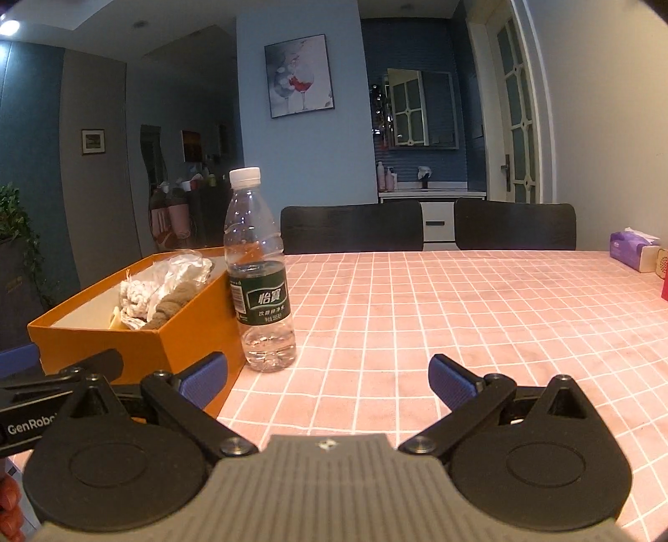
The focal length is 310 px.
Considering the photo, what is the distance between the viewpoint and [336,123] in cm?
190.3

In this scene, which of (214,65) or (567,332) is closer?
(567,332)

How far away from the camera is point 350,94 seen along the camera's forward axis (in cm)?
182.2

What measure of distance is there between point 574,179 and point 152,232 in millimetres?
3200

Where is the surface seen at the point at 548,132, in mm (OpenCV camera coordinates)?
(957, -656, 1017)

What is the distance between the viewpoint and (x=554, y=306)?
0.429 metres

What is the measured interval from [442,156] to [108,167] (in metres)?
2.808

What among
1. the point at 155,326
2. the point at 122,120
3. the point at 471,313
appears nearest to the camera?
the point at 155,326

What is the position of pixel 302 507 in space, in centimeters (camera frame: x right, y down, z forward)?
(-0.5, 3.7, 4.2)

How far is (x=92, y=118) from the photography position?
1687 millimetres

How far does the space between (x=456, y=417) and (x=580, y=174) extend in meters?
1.292

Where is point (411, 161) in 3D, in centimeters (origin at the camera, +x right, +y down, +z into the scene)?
(67.5, -100.3, 242.8)

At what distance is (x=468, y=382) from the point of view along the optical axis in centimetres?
9.3

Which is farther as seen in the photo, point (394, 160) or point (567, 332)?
point (394, 160)

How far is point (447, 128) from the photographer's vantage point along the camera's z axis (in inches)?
90.34

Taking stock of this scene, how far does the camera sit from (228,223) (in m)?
0.311

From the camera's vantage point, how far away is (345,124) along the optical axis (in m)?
1.899

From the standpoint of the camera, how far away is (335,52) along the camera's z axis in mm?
1722

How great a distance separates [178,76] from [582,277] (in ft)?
12.584

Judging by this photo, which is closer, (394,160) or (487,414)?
(487,414)

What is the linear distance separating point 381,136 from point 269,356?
2426mm

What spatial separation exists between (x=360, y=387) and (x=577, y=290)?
18.90 inches

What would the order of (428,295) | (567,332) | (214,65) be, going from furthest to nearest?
(214,65)
(428,295)
(567,332)
